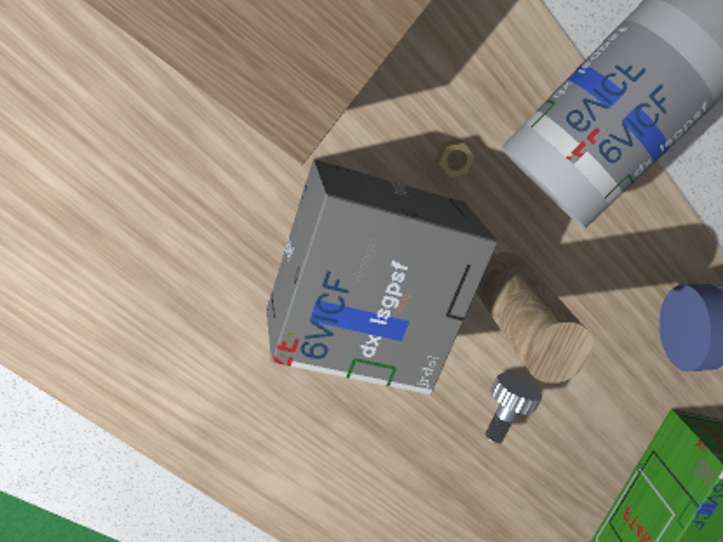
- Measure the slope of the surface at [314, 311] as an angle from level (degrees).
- 0°
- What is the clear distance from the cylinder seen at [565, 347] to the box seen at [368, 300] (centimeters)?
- 2.2 cm
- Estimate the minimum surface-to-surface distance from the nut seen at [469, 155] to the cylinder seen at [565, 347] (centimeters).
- 5.4 cm
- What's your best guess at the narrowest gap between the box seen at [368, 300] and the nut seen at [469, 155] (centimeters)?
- 1.2 cm
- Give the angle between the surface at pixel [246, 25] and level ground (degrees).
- 0°
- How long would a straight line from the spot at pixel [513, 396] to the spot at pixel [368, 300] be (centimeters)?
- 12.7 cm
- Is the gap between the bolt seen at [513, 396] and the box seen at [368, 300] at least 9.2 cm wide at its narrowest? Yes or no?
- no
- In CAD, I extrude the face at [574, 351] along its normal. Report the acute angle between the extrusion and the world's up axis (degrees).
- 0°
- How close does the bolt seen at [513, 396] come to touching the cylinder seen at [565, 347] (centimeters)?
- 4.3 cm
